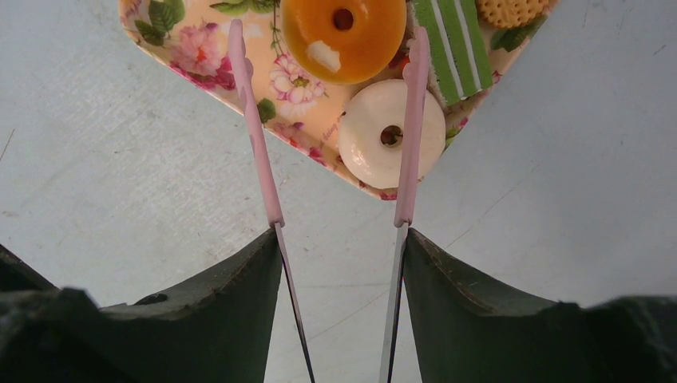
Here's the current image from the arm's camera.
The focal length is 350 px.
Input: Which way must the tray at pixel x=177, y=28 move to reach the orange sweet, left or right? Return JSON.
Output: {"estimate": "right"}
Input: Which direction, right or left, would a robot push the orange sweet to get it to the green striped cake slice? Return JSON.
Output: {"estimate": "right"}
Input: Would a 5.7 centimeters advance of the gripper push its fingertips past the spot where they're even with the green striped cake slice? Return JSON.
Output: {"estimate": false}
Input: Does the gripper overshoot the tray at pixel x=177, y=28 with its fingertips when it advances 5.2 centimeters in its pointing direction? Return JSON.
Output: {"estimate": false}
